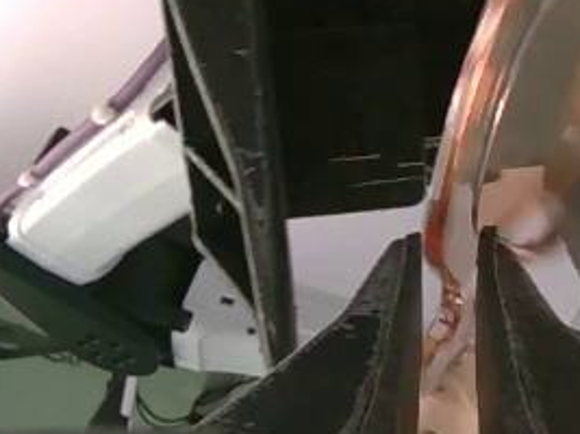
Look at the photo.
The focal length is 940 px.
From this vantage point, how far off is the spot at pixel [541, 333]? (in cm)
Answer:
9.9 centimeters.
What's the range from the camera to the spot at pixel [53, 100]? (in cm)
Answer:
86.7 centimeters.
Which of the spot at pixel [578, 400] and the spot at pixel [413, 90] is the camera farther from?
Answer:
The spot at pixel [413, 90].
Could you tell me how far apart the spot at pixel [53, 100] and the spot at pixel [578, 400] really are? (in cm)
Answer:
82.7 centimeters.
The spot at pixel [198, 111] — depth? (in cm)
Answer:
22.5 centimeters.
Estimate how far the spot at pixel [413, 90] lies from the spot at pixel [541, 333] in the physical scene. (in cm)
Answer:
14.0 centimeters.
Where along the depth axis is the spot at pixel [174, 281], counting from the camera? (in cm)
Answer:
55.0 centimeters.
